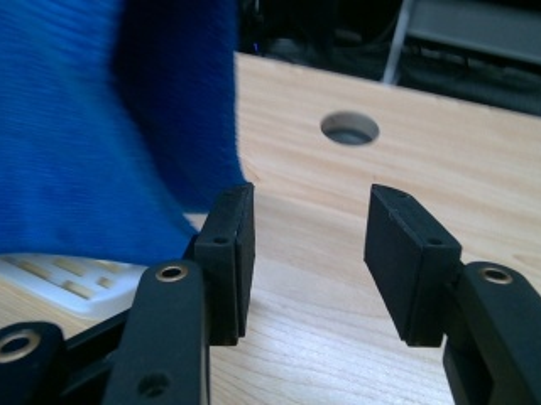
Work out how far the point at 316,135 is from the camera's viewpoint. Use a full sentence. The point at 316,135 is at a depth of 0.304 m.
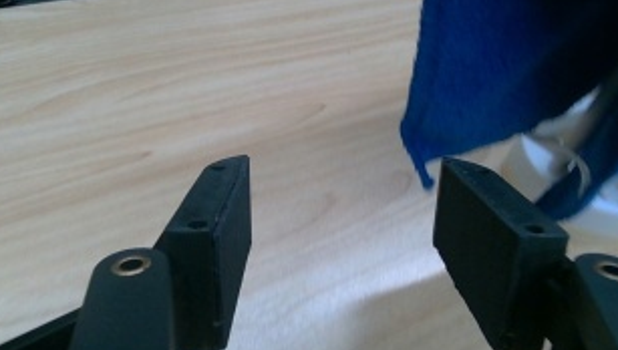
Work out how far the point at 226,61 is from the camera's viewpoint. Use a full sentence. The point at 226,61 is at a depth of 0.276 m.
